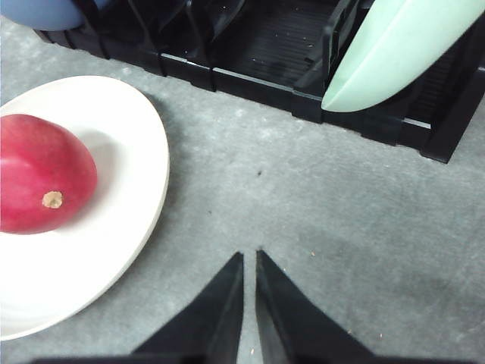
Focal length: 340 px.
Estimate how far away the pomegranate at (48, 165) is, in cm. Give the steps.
True size ≈ 6.9 cm
Edge pixels: (48, 122), (48, 230)
Size in pixels = 230 − 122 = 108 px
Depth = focal length × true size ÷ size in pixels = 340 × 6.9 ÷ 108 = 21.7 cm
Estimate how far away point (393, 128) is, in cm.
21.1
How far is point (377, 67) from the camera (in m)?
0.128
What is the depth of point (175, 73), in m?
0.288
